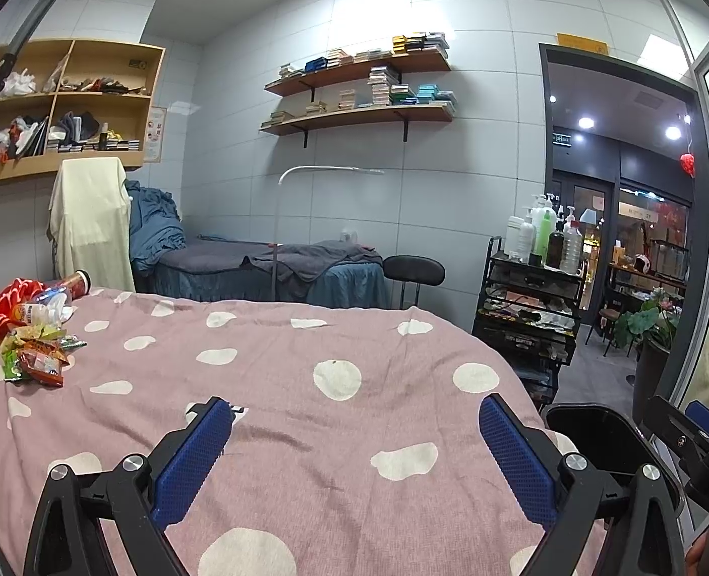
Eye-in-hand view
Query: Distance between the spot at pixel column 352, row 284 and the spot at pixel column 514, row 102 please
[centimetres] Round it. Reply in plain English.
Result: The straight-line distance between the spot at pixel column 352, row 284 and the spot at pixel column 514, row 102 is 120 centimetres.
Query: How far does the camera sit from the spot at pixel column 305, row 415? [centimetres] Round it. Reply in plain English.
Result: The camera sees the spot at pixel column 305, row 415 at a depth of 33 centimetres.
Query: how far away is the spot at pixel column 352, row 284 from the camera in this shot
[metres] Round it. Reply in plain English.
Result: The estimated depth of the spot at pixel column 352, row 284 from the camera is 1.26 metres.
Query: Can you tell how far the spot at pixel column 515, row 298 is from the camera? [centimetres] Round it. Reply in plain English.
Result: Looking through the camera, the spot at pixel column 515, row 298 is about 84 centimetres away.
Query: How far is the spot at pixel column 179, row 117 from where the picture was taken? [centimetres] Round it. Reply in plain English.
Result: The spot at pixel column 179, row 117 is at a depth of 245 centimetres.
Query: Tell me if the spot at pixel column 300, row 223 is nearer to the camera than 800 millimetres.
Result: No
